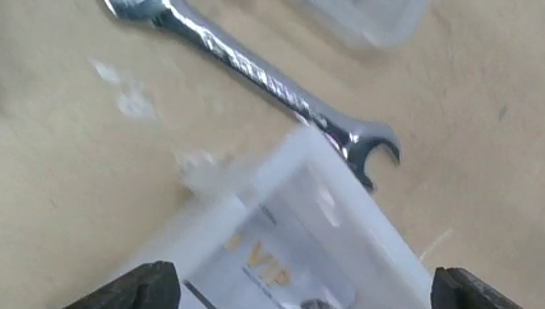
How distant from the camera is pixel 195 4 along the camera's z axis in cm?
26.4

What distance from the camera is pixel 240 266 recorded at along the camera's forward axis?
0.899ft

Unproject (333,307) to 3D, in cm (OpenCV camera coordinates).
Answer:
(3.3, 8.2, 29.2)

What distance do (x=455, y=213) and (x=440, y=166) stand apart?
0.031 m

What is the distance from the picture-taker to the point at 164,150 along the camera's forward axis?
0.261 m

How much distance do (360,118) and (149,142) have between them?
0.111m

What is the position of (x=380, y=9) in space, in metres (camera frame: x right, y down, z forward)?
(0.051, -0.067, 0.254)

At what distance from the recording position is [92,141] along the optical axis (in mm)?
250

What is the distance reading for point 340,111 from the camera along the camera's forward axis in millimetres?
293

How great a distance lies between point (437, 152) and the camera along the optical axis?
316 mm

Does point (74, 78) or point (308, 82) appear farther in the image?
point (308, 82)

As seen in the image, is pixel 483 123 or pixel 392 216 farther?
pixel 483 123

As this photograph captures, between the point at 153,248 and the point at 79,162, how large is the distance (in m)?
0.050

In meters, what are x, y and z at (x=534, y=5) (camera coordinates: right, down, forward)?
(0.168, -0.095, 0.341)

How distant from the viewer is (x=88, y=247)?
25.0cm

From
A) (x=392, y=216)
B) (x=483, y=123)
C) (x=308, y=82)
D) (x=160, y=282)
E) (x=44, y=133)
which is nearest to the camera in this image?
(x=160, y=282)

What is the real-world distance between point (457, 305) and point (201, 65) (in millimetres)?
183

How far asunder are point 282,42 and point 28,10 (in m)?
0.112

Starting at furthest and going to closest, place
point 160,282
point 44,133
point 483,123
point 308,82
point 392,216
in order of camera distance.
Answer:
point 483,123 > point 392,216 > point 308,82 > point 44,133 > point 160,282

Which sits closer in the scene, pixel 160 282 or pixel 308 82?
pixel 160 282

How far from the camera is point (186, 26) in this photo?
0.260 metres

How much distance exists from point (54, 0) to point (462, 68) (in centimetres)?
21.8

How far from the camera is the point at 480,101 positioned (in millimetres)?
327
